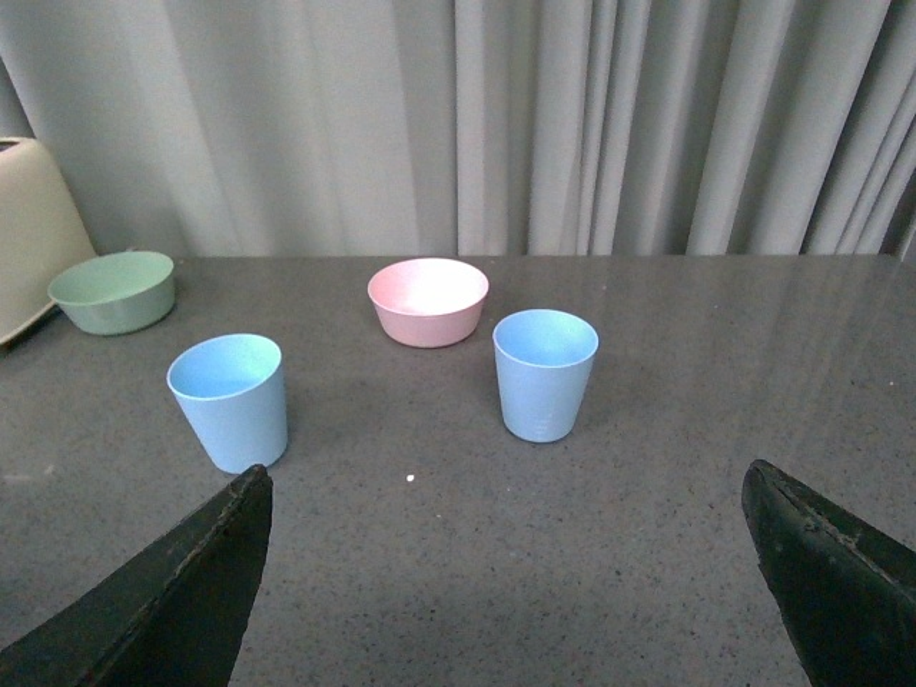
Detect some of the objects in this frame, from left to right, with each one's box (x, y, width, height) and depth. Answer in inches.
- cream toaster: [0, 137, 96, 208]; 24.5 in
- green bowl: [49, 250, 126, 85]; 25.4 in
- blue cup: [166, 333, 122, 141]; 17.2 in
- pink bowl: [368, 258, 120, 90]; 24.6 in
- blue cup: [492, 309, 106, 133]; 18.3 in

